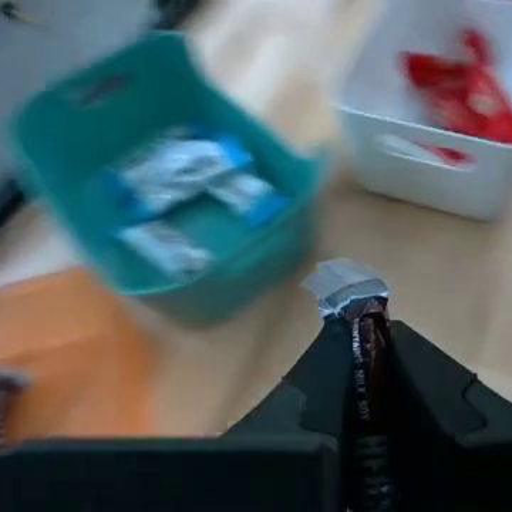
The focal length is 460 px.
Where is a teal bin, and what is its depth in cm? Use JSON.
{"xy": [142, 93], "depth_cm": 35.6}
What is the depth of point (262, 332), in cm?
29.7
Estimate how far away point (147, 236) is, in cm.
32.3
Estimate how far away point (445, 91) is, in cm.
37.0
